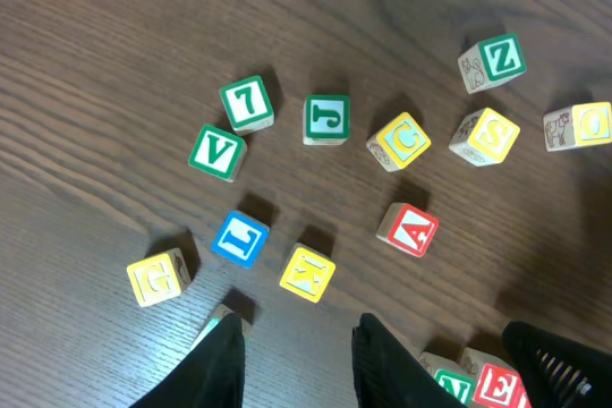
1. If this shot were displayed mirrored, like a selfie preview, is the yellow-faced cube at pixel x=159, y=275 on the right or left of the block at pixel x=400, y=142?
Right.
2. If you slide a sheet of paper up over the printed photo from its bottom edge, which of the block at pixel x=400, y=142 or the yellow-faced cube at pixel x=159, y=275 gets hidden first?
The yellow-faced cube.
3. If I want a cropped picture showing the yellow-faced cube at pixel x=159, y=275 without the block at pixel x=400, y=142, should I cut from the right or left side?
Right.
